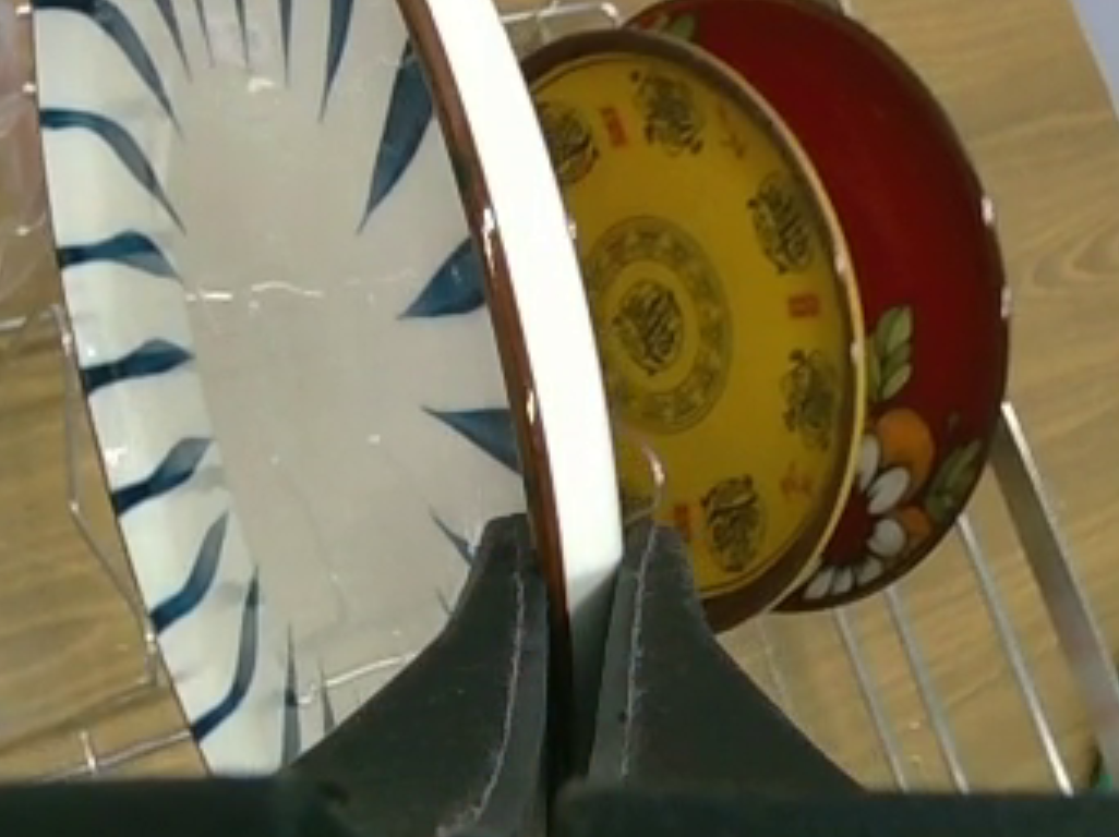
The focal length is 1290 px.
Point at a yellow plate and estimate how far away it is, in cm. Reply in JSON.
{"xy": [711, 250], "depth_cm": 30.9}
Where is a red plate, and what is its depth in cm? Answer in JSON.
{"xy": [885, 152], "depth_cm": 29.3}
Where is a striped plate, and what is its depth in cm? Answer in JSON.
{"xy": [332, 318], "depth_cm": 20.3}
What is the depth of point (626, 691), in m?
0.096
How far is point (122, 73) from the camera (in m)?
0.237
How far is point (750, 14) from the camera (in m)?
0.309
